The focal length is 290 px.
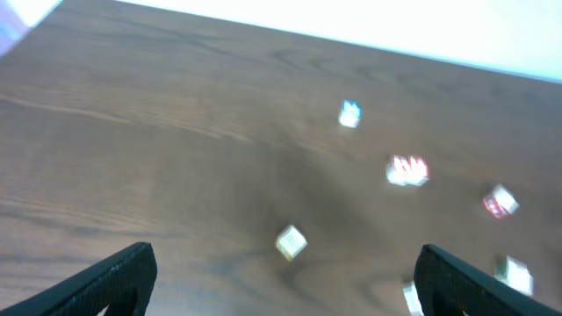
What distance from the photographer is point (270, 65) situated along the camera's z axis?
626 millimetres

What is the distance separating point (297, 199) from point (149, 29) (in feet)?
1.69

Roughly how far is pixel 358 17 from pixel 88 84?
59.4 centimetres

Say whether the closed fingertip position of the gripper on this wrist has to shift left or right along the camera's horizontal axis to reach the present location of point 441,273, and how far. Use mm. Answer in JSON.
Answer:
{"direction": "right", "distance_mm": 46}

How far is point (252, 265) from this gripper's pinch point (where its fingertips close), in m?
0.33

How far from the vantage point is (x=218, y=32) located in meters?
0.66

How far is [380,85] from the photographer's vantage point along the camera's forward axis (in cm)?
63.6

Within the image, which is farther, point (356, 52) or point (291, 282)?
point (356, 52)

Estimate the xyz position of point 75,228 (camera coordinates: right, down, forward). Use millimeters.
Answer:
(-293, 99, 398)

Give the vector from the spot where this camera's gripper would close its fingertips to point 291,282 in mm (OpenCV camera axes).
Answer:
(12, 139, 302)

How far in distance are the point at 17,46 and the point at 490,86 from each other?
104.4 centimetres

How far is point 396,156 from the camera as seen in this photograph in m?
0.54

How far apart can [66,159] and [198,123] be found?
0.21 meters

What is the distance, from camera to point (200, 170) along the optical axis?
0.47 meters

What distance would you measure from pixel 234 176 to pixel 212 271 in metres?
0.15

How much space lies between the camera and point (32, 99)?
1.649 feet

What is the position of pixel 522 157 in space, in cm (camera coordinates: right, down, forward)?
(49.0, -0.1, 57.6)

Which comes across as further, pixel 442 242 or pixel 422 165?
pixel 422 165

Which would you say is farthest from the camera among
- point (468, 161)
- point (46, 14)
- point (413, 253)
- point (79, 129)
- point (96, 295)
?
point (46, 14)

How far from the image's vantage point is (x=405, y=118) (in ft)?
1.94

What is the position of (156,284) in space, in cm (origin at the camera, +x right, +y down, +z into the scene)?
(-16.7, 16.8, 37.5)

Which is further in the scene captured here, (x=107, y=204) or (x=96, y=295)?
(x=107, y=204)

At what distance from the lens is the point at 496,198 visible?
0.48 meters

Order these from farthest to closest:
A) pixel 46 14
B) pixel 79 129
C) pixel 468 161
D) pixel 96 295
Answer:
pixel 46 14 → pixel 468 161 → pixel 79 129 → pixel 96 295

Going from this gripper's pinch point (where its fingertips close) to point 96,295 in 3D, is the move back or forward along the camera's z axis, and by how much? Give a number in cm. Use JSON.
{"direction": "back", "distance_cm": 2.7}

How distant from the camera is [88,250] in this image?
0.39 m

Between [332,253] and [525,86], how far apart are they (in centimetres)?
68.0
